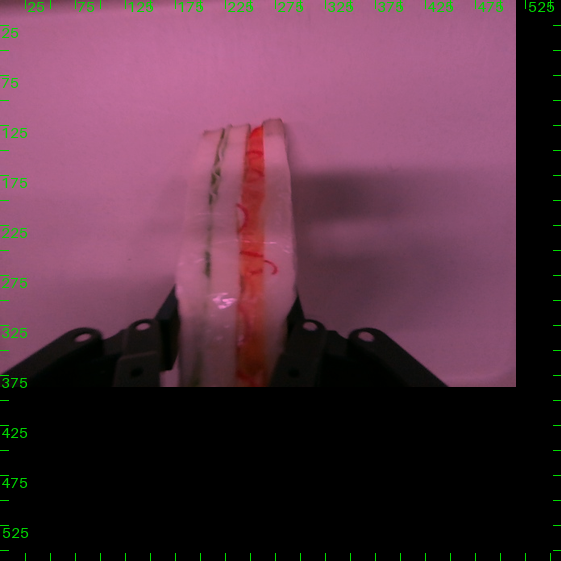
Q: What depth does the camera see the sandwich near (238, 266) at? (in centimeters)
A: 13.0 centimetres
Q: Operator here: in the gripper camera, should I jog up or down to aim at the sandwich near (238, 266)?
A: up
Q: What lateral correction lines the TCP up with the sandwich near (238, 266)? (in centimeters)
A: 0.3 centimetres right
